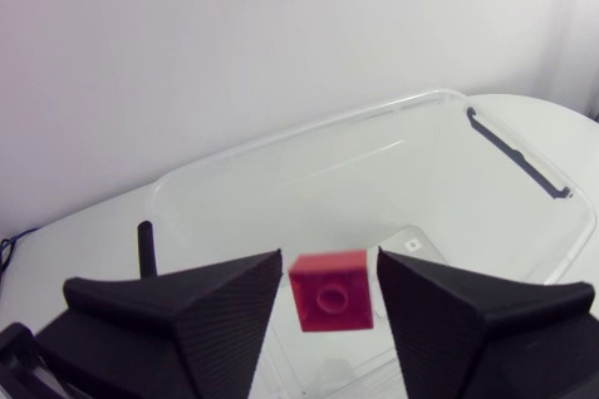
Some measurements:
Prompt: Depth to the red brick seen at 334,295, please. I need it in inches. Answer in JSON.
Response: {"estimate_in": 3.7}

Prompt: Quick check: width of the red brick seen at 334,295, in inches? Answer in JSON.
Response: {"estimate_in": 1.0}

